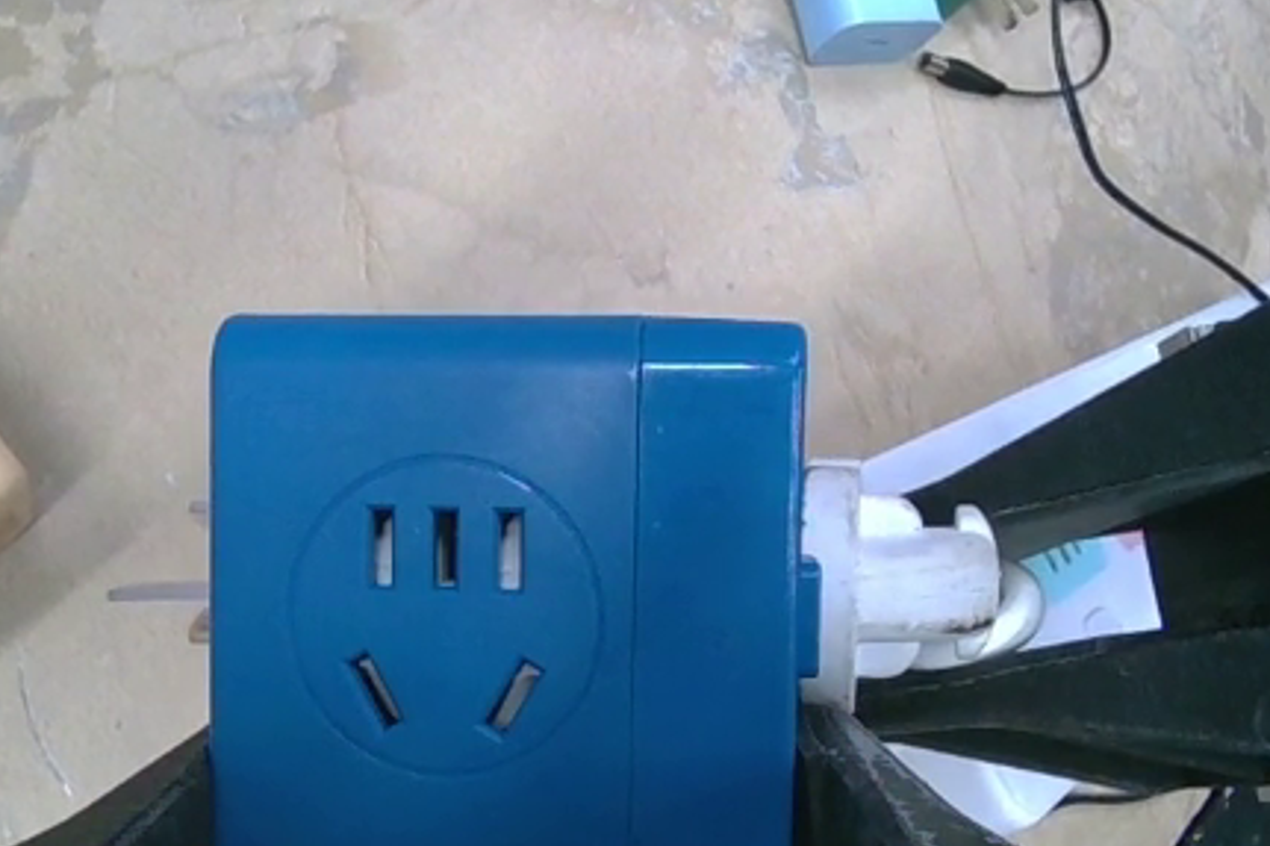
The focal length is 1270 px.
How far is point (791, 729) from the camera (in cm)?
11.9
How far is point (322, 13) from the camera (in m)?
0.35
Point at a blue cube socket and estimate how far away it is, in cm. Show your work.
Pixel: (505, 652)
Edges: (212, 612), (807, 617)
Apparent span = √((807 - 212)² + (617 - 612)²) = 595 px
True span ≈ 5.8 cm
Depth = focal length · true span / apparent span = 1270 · 5.8 / 595 = 12.4 cm
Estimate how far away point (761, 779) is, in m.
0.12
